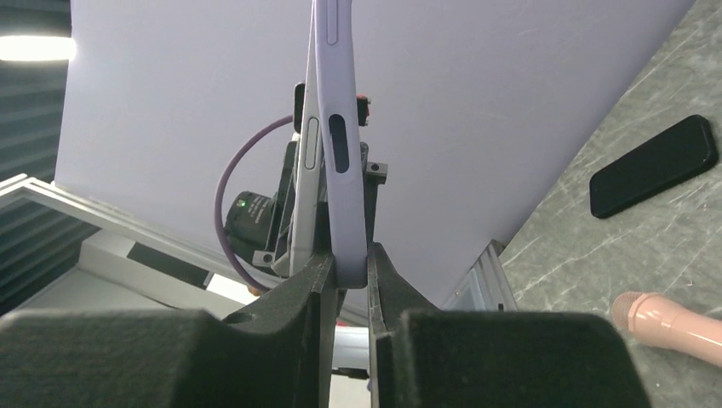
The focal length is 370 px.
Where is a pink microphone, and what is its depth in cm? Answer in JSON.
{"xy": [662, 325], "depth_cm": 31.4}
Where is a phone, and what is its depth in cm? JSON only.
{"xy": [678, 155], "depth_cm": 40.9}
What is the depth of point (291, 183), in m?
0.27
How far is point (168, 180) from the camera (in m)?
0.74
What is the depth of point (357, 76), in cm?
62.2
